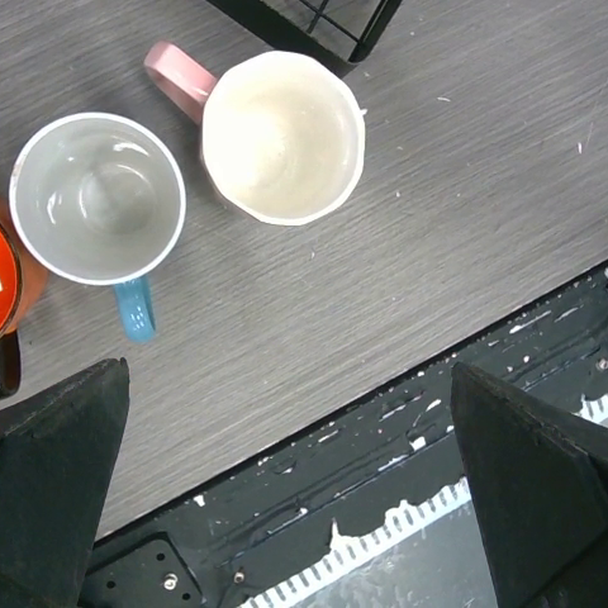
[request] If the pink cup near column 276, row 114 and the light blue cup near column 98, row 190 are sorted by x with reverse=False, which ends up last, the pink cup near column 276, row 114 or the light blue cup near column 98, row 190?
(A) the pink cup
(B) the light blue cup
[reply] A
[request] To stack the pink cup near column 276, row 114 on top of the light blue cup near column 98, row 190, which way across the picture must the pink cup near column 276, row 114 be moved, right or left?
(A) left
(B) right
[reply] A
